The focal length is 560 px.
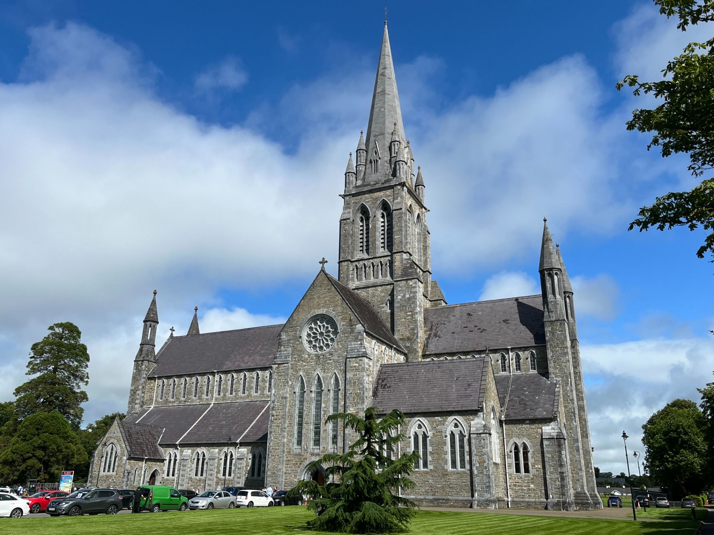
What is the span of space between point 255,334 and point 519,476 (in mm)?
28639

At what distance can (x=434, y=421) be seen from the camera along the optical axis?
108ft

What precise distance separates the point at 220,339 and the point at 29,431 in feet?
58.7

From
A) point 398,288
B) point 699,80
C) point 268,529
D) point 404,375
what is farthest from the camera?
point 398,288

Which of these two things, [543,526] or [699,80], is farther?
[543,526]

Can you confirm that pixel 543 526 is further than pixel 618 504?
No

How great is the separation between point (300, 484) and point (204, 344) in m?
38.8

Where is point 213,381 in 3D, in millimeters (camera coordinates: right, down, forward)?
(-13115, 10394, 50812)

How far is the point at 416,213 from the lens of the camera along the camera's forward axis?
50.9 meters

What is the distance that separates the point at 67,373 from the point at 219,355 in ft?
56.6

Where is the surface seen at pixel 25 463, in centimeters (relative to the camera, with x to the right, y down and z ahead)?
(-2841, 1680, 4766)

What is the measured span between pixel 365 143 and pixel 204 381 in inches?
1070

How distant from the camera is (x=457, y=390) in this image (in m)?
33.6

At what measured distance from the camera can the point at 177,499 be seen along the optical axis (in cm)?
3141

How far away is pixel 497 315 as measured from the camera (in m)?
43.6

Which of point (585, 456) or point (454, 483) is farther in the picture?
point (585, 456)

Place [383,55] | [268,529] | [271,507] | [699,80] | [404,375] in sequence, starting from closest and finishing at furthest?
[699,80], [268,529], [271,507], [404,375], [383,55]

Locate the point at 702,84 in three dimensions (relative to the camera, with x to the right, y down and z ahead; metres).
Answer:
(8.46, -4.48, 13.61)

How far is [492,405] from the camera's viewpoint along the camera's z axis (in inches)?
1345

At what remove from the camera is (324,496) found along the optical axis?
18.9m

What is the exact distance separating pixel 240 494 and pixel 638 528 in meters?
20.4

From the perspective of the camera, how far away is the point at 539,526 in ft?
71.4

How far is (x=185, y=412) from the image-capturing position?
49875 millimetres
